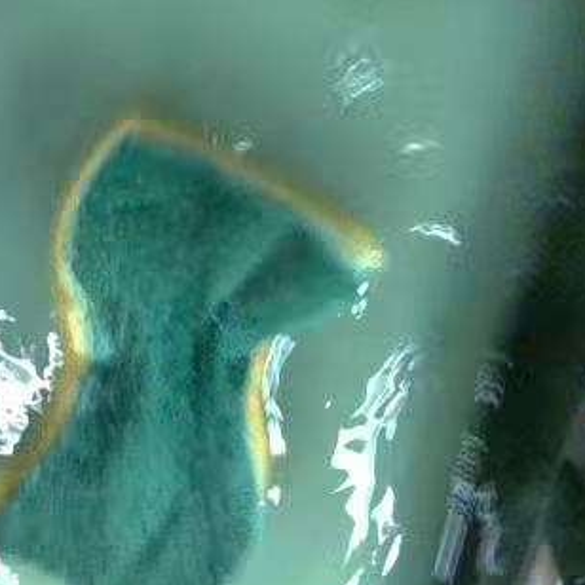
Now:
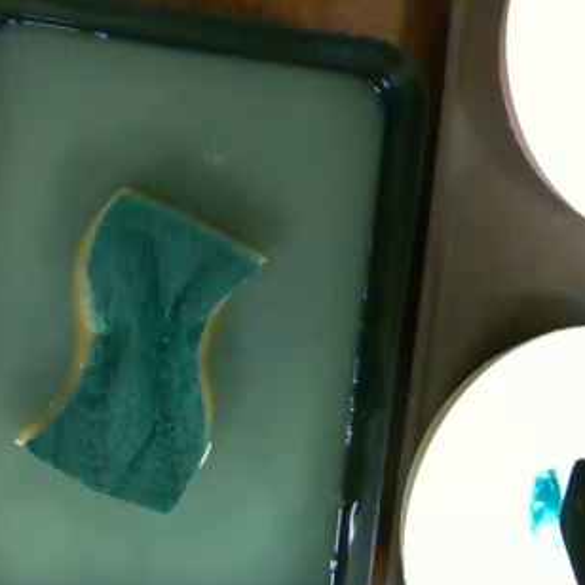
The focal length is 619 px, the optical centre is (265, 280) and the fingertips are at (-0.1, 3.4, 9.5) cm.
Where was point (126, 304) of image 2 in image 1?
[137, 323]
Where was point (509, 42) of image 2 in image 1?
out of view
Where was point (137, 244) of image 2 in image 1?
[155, 217]
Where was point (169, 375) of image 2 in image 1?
[202, 430]
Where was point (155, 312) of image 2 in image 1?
[187, 333]
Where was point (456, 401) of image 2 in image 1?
out of view
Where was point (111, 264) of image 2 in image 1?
[109, 263]
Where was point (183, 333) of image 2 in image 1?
[221, 370]
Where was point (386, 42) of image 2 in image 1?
out of view
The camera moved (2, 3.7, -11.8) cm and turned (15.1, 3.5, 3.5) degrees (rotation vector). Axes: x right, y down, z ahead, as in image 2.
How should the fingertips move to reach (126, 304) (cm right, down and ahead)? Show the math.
Match in image 1: (137, 323)
Lens distortion: small
Without the rotation = (137, 323) rotated by (-15.1, -3.5, -3.5) degrees = (97, 506)
Disparity in y = 506 − 304 = 202 px
Pixels from centre = 506 − 280 = 226 px
Depth = (focal length × move down − pixels from centre × move ahead) ÷ disparity = (619 × 3.7 − 226 × (-11.8)) ÷ 202 = (2290.3 − (-2666.8)) ÷ 202 = 4957.1 ÷ 202 = 24.5 cm
Right of the camera = (x − centre x) × depth ÷ focal length = (126 − 265) × 24.5 ÷ 619 = -5.5 cm
Down from the camera = (y − centre y) × depth ÷ focal length = (304 − 280) × 24.5 ÷ 619 = 0.9 cm
From the fingertips = (right, down, depth) − fingertips = (-5.5, 0.9, 24.5) − (-0.1, 3.4, 9.5) = (-5.4, -2.5, 15.0) cm
Would the fingertips close on that exact spot? no
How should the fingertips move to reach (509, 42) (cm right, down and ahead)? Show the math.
Match in image 1: out of view, so can't triangulate
Depth by eye ≈ 27.7 cm
Right of the camera ≈ 11.1 cm
Down from the camera ≈ -10.7 cm
From the fingertips = (right, down, depth) − fingertips = (11.1, -10.7, 27.7) − (-0.1, 3.4, 9.5) = (11.2, -14.1, 18.2) cm
Would the fingertips close on that exact spot? no
